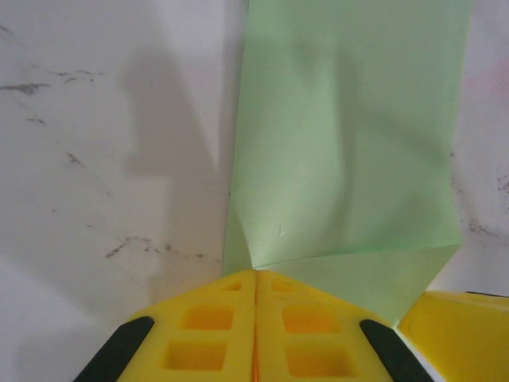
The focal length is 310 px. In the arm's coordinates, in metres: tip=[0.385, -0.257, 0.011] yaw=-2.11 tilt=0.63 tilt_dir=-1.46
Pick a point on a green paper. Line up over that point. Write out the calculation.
Green paper: at (342, 208)
Spot straight below the gripper: (256, 286)
Offset right in the picture ≈ 0.032 m
Offset up in the picture ≈ 0.021 m
Picture right, in the arm's axes = (cos(yaw), sin(yaw)) = (cos(-2.11), sin(-2.11)) = (-0.513, -0.858)
Picture up, in the arm's axes = (-sin(yaw), cos(yaw)) = (0.858, -0.513)
Move = offset right × picture right + offset up × picture up = 0.032 × (-0.513, -0.858) + 0.021 × (0.858, -0.513) = (0.002, -0.038) m
Target = tip + move = (0.385, -0.257) + (0.002, -0.038) = (0.387, -0.295) m
Length of the move = √(0.002² + (-0.038)²) = 0.038 m
Already lined up (within 0.02 m)? 0.038 ≥ 0.02, so no
